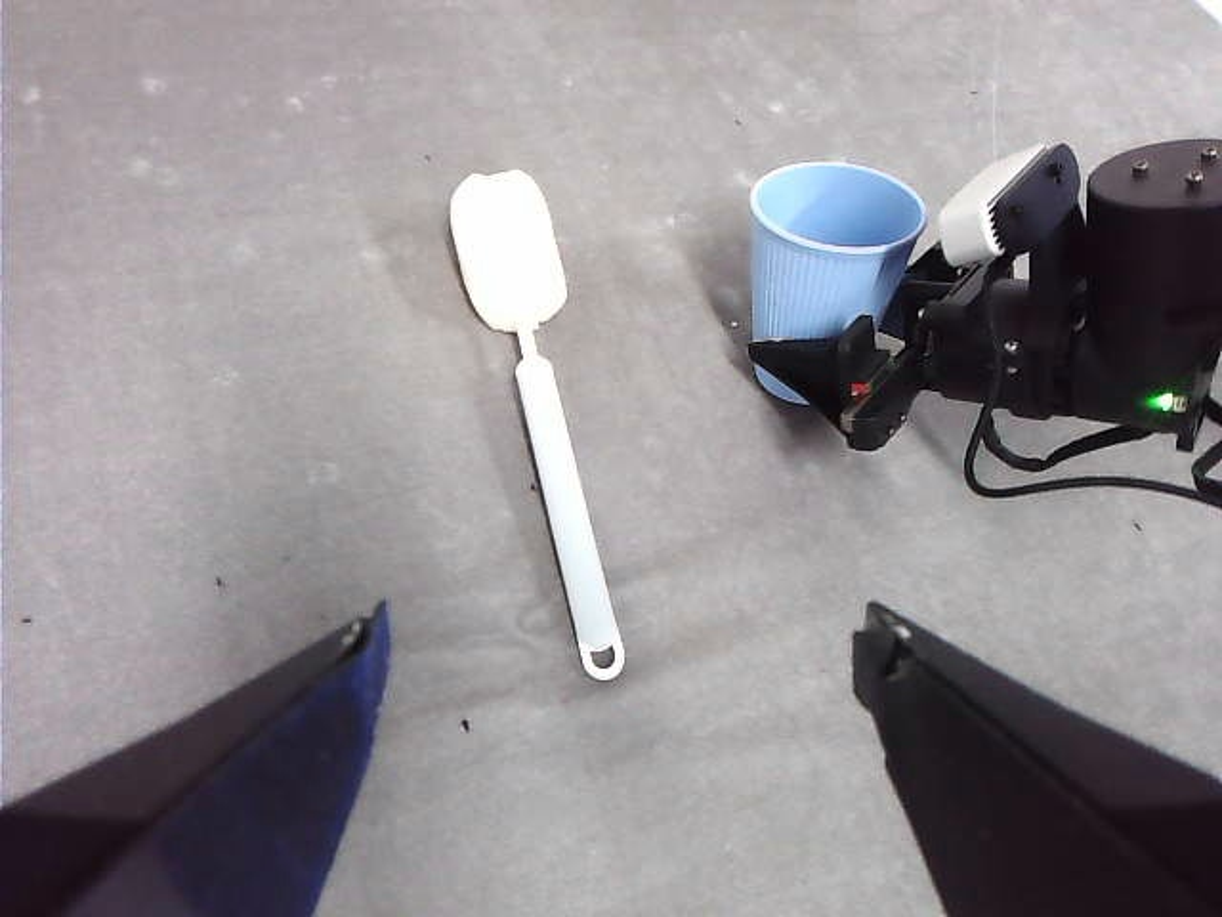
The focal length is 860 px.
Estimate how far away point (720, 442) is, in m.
0.47
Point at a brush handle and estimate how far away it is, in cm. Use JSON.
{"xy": [596, 629], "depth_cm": 39.0}
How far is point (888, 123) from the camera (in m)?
0.67
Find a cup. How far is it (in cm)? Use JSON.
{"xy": [837, 228], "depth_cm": 45.5}
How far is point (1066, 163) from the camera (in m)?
0.32
